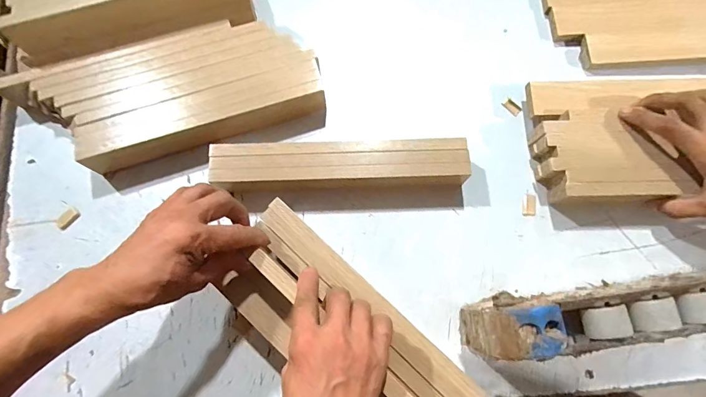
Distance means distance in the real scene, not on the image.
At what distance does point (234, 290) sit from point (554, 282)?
0.365 m

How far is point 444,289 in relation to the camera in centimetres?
45.1

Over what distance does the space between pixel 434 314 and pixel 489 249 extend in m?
0.102

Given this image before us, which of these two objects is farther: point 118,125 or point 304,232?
point 118,125

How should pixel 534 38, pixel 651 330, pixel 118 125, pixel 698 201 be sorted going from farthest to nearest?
pixel 534 38, pixel 118 125, pixel 698 201, pixel 651 330

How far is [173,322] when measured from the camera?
0.452 metres

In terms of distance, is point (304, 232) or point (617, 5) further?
point (617, 5)

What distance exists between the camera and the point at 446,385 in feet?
1.240

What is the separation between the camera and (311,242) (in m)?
0.418

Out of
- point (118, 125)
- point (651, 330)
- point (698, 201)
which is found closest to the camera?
point (651, 330)

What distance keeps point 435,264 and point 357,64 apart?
0.285m

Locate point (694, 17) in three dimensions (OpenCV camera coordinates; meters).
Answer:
(0.469, -0.249, 0.527)

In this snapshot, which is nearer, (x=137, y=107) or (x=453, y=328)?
(x=453, y=328)

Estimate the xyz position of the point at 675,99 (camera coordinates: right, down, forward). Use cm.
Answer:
(36.4, -11.2, 43.4)

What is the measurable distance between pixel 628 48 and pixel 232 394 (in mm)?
668

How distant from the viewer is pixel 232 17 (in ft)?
1.638

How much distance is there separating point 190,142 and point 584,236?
503 mm

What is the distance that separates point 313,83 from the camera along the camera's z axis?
0.488 metres

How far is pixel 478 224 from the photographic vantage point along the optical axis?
468mm

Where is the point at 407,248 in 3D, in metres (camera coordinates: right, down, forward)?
(0.067, 0.061, 0.469)

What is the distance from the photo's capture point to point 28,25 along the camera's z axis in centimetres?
46.6

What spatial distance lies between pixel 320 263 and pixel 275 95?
0.695 ft

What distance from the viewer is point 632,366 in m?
0.426
